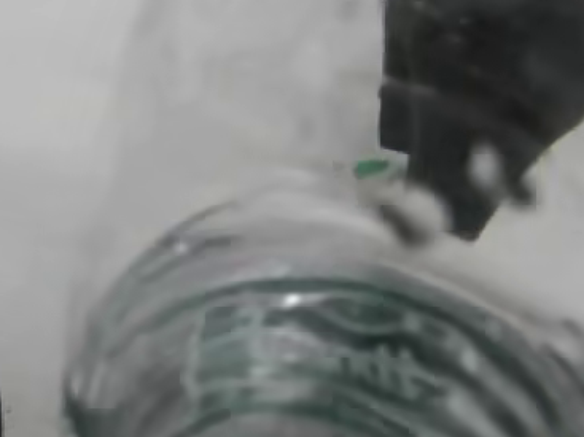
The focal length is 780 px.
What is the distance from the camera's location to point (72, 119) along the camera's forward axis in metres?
0.308

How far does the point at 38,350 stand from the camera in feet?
0.654

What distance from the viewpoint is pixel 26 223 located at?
244 millimetres

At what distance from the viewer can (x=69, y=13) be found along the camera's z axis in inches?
15.60

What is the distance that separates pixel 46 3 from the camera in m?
0.397

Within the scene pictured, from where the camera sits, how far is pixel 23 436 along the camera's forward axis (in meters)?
0.175

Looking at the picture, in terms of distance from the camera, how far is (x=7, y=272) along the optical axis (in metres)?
0.222

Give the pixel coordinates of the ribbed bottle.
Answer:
(358, 421)

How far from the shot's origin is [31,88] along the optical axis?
1.048 feet
